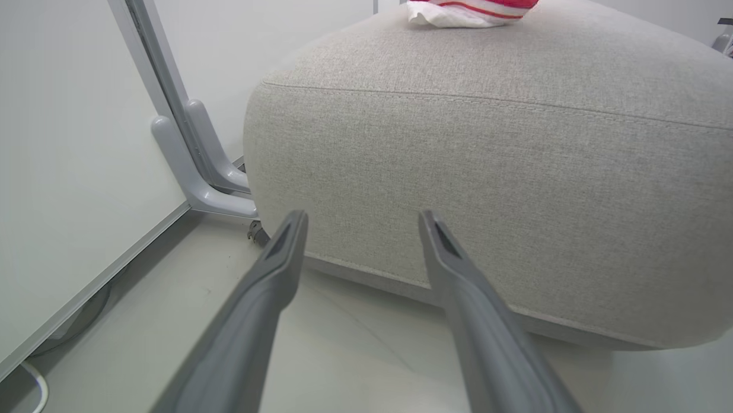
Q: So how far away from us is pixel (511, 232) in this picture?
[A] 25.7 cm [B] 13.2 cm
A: [A] 25.7 cm
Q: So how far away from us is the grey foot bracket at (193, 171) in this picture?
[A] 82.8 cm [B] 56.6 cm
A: [B] 56.6 cm
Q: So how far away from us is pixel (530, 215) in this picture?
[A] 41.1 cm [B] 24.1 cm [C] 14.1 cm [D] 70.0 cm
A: [B] 24.1 cm
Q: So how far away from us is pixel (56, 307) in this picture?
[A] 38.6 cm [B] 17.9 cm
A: [A] 38.6 cm
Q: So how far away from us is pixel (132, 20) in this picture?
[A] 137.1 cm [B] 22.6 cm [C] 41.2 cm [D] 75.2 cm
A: [C] 41.2 cm
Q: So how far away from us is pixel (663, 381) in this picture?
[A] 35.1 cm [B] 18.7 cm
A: [A] 35.1 cm
